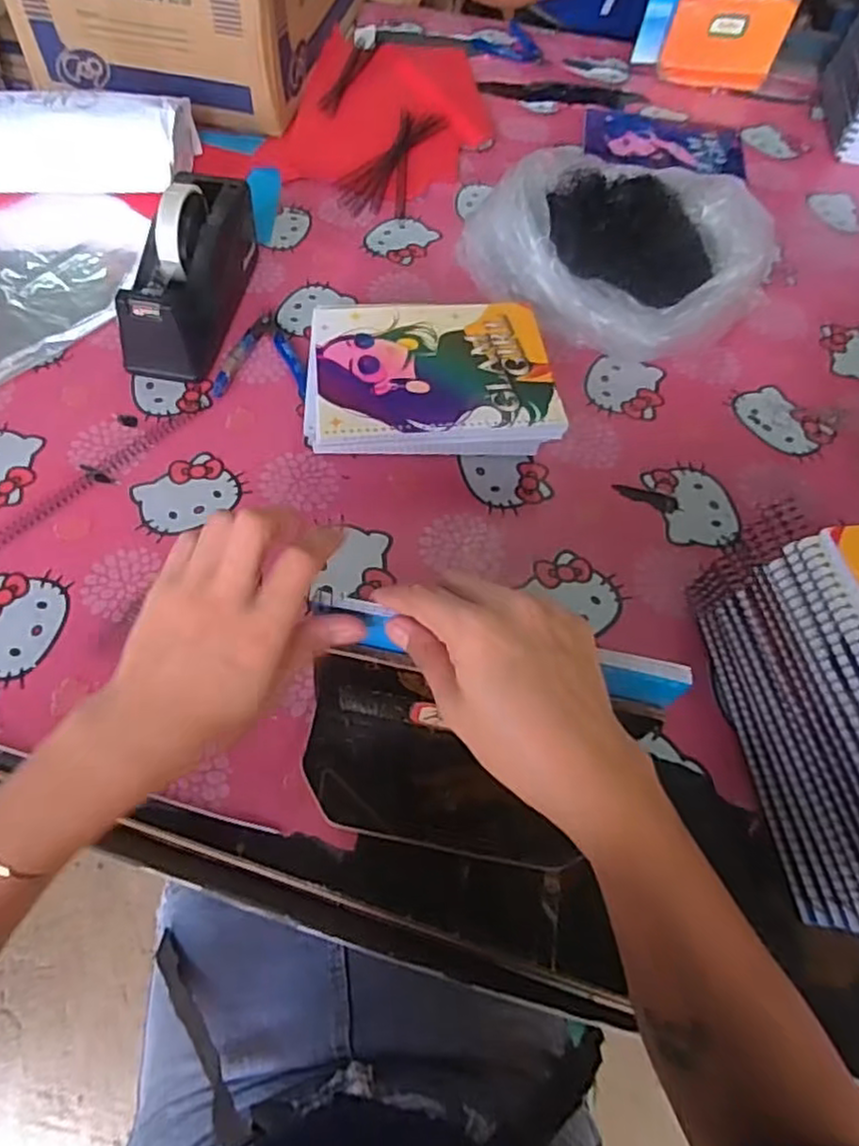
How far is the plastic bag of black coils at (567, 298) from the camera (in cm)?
69.0
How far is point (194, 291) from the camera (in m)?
0.61
